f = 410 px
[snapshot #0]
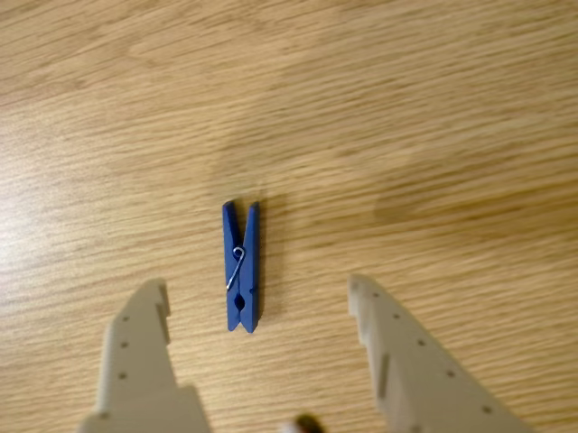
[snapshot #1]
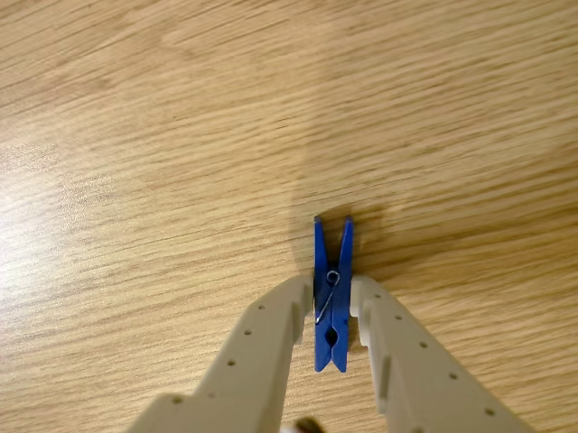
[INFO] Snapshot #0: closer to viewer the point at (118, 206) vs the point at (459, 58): The point at (459, 58).
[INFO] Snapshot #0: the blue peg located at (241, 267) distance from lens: 5.9 inches.
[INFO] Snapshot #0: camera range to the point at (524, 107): 5.0 inches.
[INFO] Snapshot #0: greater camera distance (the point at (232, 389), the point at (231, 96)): The point at (232, 389).
